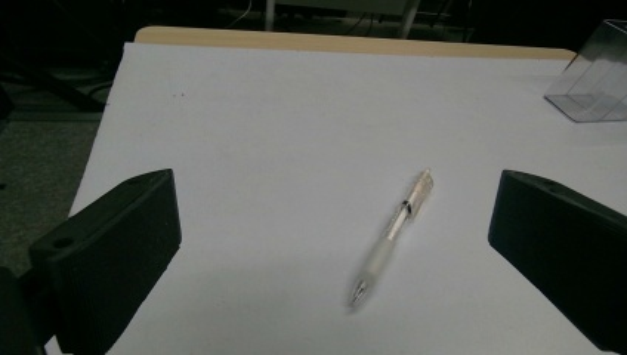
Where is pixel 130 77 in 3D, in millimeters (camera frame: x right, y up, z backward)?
(-184, 101, -321)

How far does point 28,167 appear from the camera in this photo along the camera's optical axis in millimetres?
1037

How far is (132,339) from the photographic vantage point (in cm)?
16.8

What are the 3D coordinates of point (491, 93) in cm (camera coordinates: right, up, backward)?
(23.5, 11.1, -42.2)

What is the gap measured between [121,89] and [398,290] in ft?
0.997

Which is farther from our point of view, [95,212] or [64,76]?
[64,76]

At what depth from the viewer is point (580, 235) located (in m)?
0.069

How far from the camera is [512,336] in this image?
0.202m

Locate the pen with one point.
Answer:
(392, 235)

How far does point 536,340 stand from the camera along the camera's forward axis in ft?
0.665

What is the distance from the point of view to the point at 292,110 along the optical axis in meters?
0.327

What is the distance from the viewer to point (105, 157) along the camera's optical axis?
0.247 meters

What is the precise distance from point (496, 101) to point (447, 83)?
0.212ft

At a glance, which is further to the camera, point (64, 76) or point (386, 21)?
point (386, 21)

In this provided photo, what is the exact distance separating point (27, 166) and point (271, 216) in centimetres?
121.6

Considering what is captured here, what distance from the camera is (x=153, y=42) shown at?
1.359 ft

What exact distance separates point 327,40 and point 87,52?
1265 millimetres

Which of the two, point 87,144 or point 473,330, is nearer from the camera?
point 473,330
